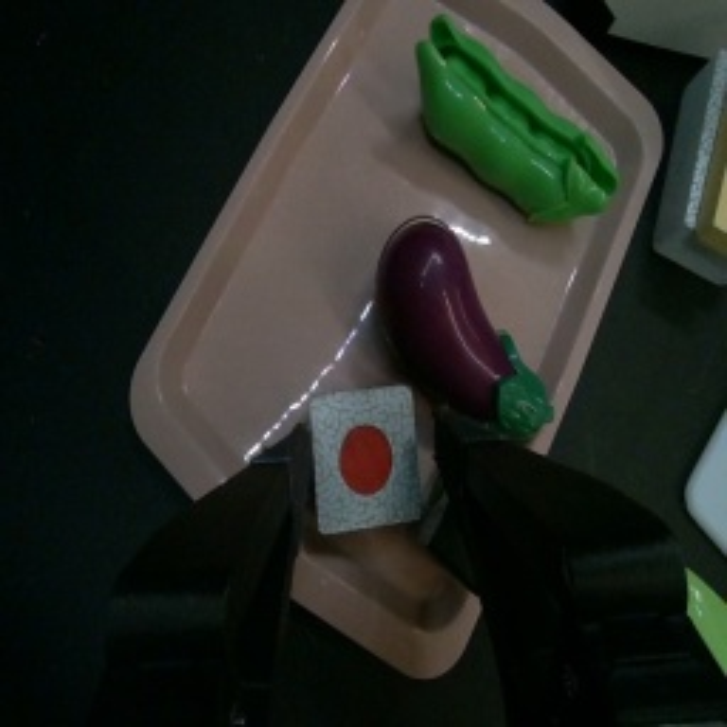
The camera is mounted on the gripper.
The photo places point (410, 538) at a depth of 16.9 cm.
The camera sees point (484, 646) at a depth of 17.1 cm.
